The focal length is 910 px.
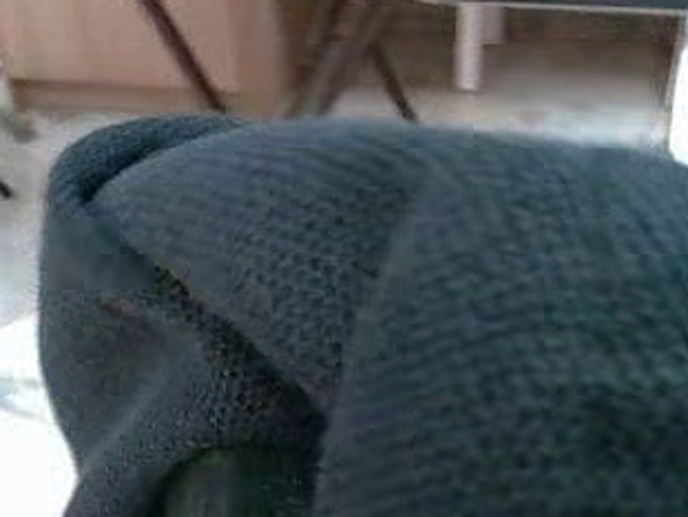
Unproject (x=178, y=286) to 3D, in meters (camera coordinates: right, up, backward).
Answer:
(-0.014, -0.002, -0.075)

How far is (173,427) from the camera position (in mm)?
76

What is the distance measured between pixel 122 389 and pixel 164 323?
15mm

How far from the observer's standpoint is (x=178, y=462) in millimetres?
76

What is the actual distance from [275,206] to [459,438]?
2.1cm

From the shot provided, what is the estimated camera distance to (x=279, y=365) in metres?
0.066

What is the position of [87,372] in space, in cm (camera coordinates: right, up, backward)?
(-2.7, -1.2, -9.2)

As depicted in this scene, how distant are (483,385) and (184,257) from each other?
1.05 inches

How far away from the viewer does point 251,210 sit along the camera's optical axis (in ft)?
0.216

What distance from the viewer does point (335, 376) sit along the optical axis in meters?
0.062

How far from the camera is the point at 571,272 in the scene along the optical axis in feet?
0.190

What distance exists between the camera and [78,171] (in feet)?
0.290

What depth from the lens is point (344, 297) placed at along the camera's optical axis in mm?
61

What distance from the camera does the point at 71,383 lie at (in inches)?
3.77

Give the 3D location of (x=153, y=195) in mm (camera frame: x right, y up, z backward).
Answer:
(-16, 5, -72)
